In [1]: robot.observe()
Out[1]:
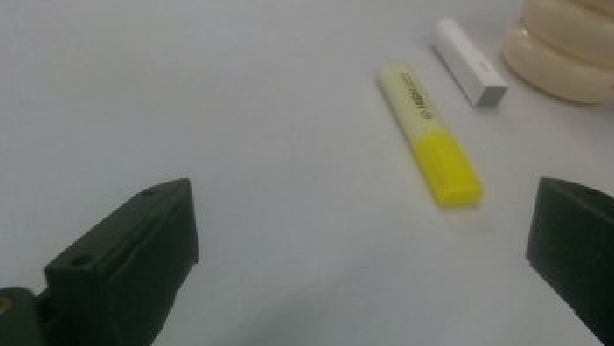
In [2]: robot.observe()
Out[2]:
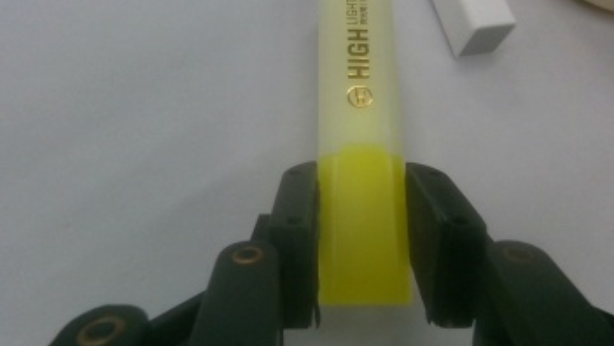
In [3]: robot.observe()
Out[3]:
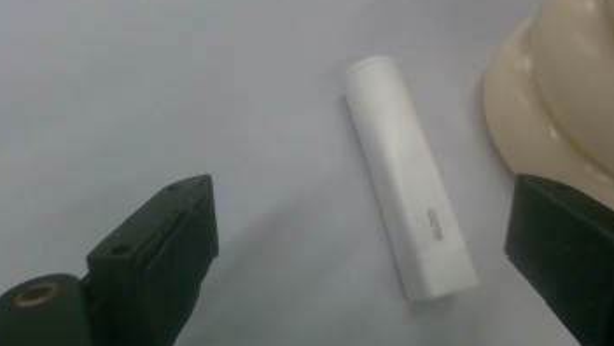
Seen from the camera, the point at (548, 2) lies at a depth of 13.2 centimeters.
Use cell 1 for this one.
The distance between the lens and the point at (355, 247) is 16.5 centimeters.
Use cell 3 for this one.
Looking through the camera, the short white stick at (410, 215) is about 12.4 centimeters away.
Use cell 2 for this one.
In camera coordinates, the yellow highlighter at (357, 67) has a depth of 9.7 centimeters.
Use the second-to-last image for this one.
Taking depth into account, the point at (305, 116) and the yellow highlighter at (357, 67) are 4.6 centimeters apart.
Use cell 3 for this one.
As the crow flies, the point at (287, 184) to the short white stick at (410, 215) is 4.6 centimeters.
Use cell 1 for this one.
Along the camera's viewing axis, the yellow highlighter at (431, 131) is 20.6 centimeters out.
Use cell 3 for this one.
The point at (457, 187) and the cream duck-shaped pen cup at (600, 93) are 6.0 centimeters apart.
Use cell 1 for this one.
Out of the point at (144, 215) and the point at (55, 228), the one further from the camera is the point at (55, 228).
